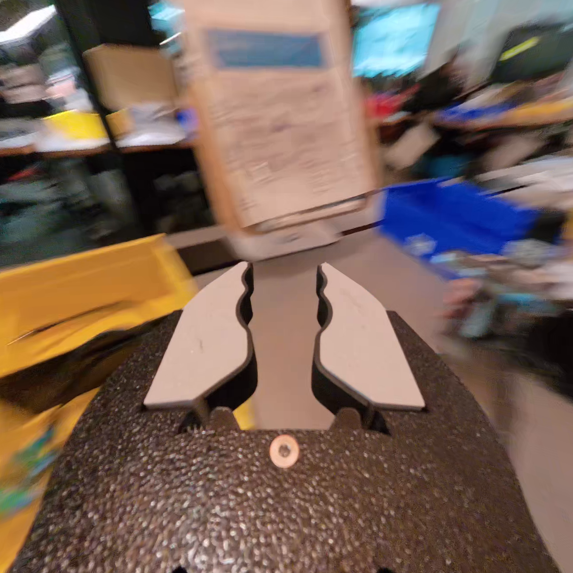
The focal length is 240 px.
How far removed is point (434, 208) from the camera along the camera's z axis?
64.6 cm

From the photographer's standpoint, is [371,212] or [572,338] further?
[371,212]

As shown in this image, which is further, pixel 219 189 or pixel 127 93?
pixel 127 93

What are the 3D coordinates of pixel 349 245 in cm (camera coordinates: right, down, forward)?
(14.4, -9.5, 55.4)

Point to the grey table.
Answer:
[356,279]

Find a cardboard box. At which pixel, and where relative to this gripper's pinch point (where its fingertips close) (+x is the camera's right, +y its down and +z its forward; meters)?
(279, 124), offset (-0.011, -0.253, 0.247)

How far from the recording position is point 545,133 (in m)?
2.744

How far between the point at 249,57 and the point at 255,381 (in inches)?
18.26

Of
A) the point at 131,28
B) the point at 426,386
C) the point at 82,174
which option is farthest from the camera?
the point at 82,174

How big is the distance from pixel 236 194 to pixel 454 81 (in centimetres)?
378.4

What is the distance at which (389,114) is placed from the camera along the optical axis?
6.637ft

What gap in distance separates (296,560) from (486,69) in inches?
287.20

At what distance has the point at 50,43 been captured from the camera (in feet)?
3.129

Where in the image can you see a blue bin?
[449, 217]

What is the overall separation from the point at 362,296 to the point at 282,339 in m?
0.265

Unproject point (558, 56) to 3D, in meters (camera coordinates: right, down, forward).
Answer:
(4.255, -3.601, 3.760)

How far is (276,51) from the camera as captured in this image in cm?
37.3

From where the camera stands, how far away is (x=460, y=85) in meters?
2.752

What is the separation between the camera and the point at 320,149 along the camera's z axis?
0.433 meters

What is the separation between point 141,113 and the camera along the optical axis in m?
1.479
